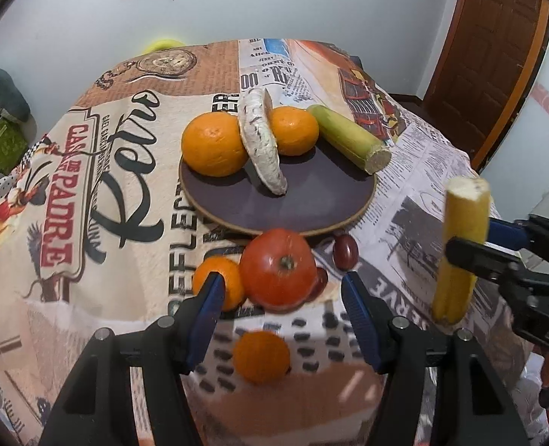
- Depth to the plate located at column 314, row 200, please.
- 21.0 cm
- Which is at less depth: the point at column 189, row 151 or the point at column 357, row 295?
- the point at column 357, row 295
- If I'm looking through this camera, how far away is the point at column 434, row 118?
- 160.7 cm
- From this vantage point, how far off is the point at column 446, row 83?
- 131.8 cm
